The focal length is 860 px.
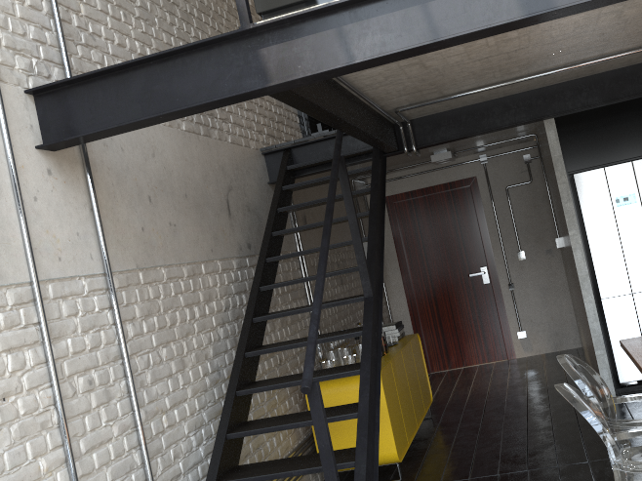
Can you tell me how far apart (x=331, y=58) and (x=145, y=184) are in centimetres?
156

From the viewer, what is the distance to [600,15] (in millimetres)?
4228

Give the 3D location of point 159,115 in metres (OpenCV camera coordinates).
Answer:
(-0.62, -0.48, 3.33)

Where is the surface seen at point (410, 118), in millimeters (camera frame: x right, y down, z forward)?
(653, -893, 6322)

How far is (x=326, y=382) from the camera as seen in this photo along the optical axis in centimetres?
598

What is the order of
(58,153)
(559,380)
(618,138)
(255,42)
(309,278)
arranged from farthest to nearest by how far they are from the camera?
(559,380), (618,138), (309,278), (58,153), (255,42)

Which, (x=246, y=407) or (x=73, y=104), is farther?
(x=246, y=407)

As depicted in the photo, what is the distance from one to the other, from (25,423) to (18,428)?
0.05m

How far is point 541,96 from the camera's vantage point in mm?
6162

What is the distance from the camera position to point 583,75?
6.03 metres

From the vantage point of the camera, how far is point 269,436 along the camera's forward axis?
543cm

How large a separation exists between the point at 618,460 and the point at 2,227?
2.34 m

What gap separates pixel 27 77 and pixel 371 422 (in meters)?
2.18

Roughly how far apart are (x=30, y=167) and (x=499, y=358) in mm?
7881

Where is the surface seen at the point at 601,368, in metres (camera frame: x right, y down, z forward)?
(2.29, 1.04, 7.07)

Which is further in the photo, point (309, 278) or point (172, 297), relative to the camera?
point (309, 278)

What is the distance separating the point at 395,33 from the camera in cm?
317

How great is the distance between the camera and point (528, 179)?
10186mm

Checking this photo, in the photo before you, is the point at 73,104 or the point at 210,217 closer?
the point at 73,104

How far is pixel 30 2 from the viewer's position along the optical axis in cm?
366

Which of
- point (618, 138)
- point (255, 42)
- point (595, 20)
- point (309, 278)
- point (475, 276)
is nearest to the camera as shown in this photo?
point (255, 42)

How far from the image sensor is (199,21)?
229 inches

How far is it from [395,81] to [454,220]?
5.79 meters
